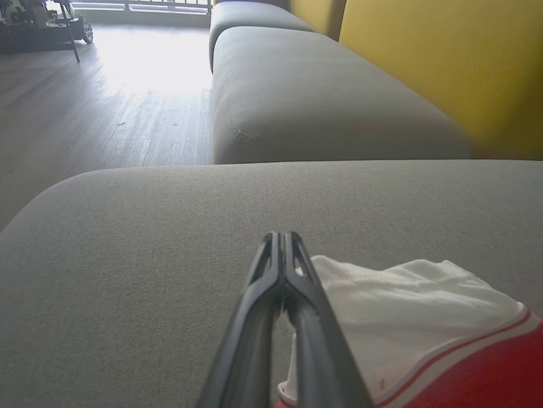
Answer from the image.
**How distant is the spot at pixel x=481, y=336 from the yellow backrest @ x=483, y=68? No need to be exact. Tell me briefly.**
677 millimetres

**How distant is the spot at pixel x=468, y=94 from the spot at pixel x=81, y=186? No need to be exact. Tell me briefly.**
789 millimetres

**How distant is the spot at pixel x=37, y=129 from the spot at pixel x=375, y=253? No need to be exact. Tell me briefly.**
1363 millimetres

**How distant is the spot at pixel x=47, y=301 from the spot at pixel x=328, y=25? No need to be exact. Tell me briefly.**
1546 millimetres

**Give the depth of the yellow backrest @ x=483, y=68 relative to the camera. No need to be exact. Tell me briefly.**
Roughly 577 millimetres from the viewpoint.

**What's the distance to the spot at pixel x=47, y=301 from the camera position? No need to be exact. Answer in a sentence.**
The camera is 209 millimetres from the spot at pixel x=47, y=301.

